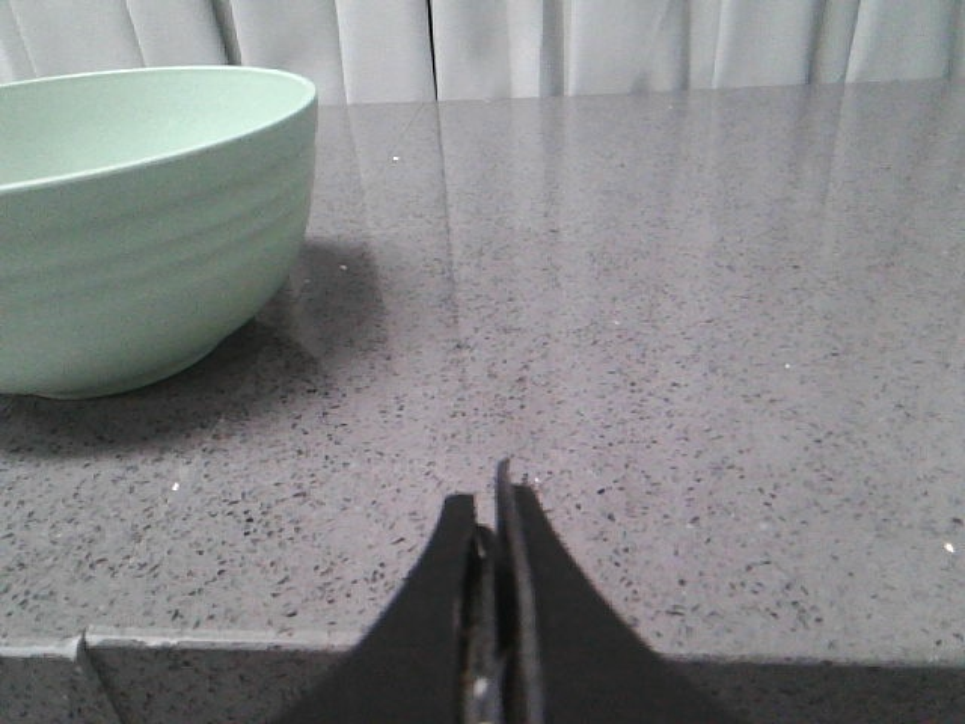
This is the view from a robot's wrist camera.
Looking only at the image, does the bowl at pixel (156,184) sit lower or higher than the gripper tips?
higher
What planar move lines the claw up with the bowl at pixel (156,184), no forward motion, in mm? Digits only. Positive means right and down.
(-97, -38)
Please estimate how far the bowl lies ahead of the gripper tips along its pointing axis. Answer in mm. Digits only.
119
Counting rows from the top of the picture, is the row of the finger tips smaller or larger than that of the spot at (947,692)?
smaller
